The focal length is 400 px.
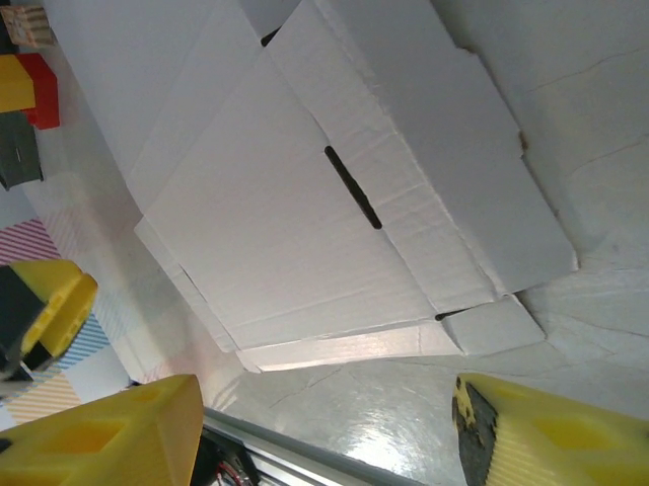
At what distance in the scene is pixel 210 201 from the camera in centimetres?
24.7

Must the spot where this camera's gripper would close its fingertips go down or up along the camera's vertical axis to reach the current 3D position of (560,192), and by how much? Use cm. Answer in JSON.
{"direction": "up", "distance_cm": 5.2}

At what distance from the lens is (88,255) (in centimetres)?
53.9

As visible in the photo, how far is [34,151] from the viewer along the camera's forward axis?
0.486 m

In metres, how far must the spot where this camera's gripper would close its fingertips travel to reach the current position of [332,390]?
0.188

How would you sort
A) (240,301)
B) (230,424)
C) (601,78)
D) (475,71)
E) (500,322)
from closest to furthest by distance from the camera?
(601,78)
(475,71)
(500,322)
(240,301)
(230,424)

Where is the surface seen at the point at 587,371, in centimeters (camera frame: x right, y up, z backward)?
(9.9, -4.7, -14.6)

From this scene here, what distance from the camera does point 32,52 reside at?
364 millimetres

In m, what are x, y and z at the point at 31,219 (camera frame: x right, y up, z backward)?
(-0.501, 0.044, -0.686)

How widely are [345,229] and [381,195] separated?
0.026 meters

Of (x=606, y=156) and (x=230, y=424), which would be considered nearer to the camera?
(x=606, y=156)

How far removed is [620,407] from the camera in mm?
143

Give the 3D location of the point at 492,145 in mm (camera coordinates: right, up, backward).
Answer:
(59, 34, -135)

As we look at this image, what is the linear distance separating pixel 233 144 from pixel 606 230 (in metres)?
0.170

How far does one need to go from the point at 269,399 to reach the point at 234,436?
0.484 ft

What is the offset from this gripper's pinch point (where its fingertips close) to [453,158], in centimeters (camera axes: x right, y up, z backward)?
(4.8, 6.7, -5.3)

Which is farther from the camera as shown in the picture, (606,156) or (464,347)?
(464,347)

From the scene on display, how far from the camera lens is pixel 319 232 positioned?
0.200 meters

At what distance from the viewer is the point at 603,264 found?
5.03 inches

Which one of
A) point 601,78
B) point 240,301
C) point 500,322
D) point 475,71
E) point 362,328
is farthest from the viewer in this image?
point 240,301

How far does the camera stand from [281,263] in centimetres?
23.0

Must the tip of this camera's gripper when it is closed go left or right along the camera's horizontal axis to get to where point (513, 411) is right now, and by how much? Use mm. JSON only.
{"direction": "right", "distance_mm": 33}

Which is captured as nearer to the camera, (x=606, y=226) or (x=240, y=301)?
(x=606, y=226)

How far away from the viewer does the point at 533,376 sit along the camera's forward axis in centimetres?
16.2

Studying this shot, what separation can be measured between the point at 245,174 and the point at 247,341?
143 millimetres

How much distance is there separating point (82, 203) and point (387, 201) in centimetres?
42.0

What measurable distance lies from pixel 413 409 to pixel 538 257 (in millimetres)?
122
